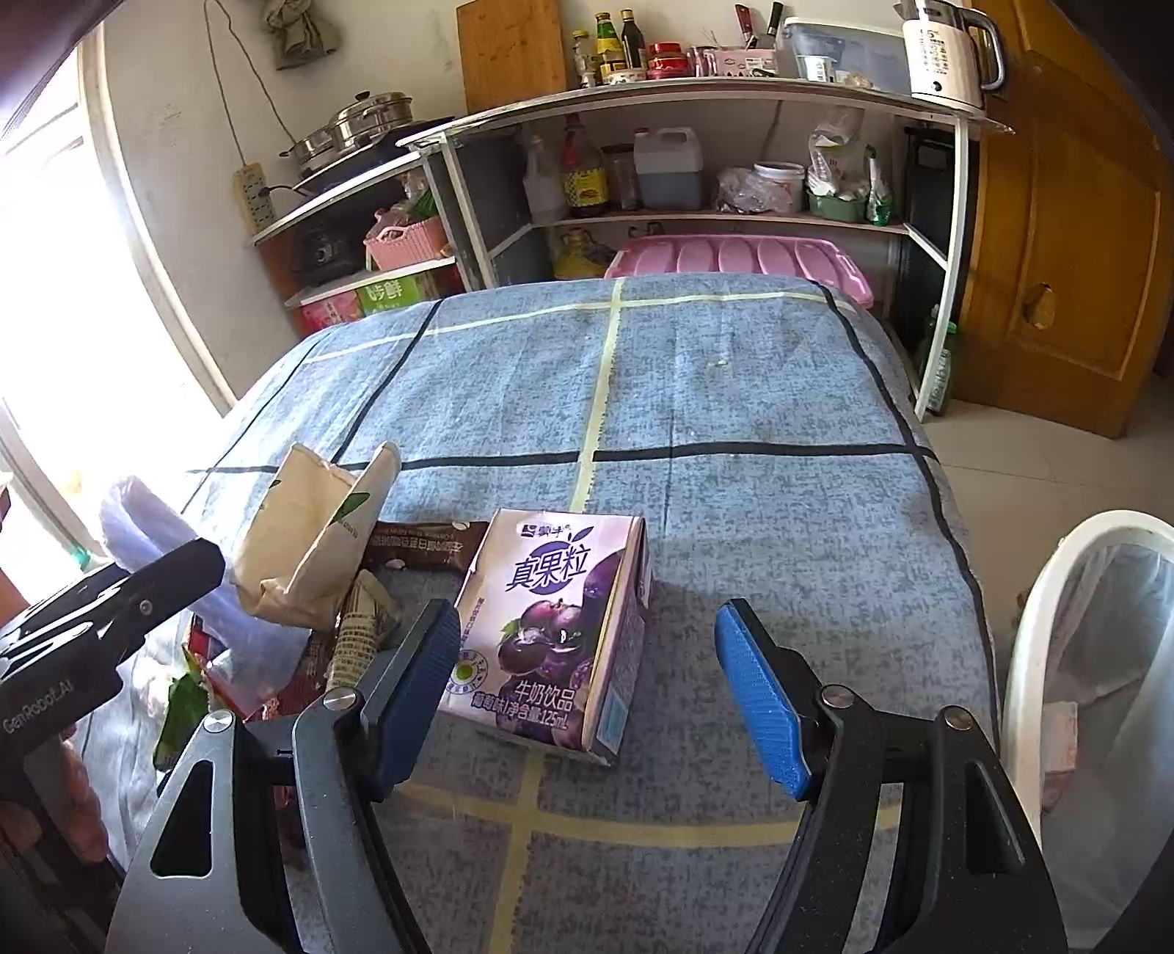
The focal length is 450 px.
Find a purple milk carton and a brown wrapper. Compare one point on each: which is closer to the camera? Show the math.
Purple milk carton: pixel (552, 604), depth ≈ 12.1 cm
Brown wrapper: pixel (397, 544), depth ≈ 18.3 cm
Comparison: 12.1 < 18.3
Closer to the camera: purple milk carton
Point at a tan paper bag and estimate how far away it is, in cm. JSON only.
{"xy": [275, 591], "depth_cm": 12.8}
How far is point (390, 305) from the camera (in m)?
1.055
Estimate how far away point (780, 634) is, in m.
0.131
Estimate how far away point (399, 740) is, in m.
0.067
